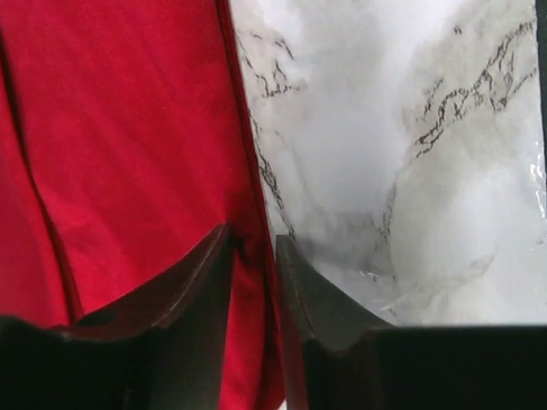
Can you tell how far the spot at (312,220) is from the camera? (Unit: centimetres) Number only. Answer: 14.5
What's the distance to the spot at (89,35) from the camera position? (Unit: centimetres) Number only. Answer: 14.1
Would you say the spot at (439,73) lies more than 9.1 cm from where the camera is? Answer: yes
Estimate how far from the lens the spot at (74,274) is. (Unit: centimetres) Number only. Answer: 18.3
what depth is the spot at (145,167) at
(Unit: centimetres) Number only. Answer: 15.2
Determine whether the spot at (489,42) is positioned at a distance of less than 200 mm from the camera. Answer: yes
